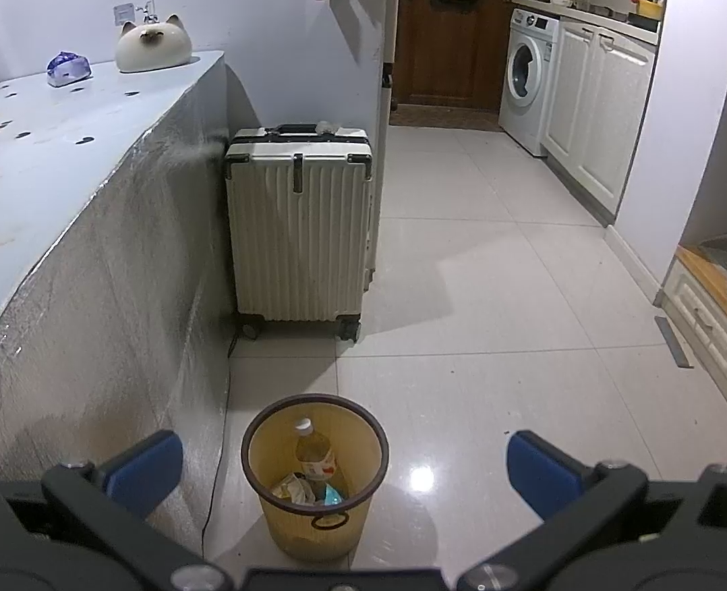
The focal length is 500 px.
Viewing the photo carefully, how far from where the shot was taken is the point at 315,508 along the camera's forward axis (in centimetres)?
71.7

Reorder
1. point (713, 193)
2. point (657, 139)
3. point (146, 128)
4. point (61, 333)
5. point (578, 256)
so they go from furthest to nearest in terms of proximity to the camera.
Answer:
point (578, 256), point (657, 139), point (713, 193), point (146, 128), point (61, 333)

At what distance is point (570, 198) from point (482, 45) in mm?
1414

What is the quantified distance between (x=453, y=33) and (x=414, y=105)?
0.587m

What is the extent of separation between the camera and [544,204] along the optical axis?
2.247m

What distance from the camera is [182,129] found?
0.770 m

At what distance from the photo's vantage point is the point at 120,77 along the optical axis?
927 mm

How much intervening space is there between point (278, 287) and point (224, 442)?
429 mm

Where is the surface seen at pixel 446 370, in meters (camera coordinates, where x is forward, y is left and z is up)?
(1.340, -0.226, -0.203)

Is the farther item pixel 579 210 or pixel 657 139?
pixel 579 210

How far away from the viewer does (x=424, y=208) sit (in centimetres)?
211.4

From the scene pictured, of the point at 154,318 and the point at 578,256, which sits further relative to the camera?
the point at 578,256

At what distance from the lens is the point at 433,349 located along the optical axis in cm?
140.5

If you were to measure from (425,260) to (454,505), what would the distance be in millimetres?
965

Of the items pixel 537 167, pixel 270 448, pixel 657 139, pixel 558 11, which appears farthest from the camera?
pixel 537 167

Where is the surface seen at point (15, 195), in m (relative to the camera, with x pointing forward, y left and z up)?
(0.454, 0.386, 0.115)

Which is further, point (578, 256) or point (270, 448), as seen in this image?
point (578, 256)

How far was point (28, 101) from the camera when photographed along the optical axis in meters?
0.832

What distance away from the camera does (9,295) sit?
1.013ft

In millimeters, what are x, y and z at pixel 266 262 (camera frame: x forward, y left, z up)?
(1260, 247, 85)

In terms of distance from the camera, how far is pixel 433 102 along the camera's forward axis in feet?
10.796

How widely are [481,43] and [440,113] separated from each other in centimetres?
58.3

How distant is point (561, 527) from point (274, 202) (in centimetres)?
114.7
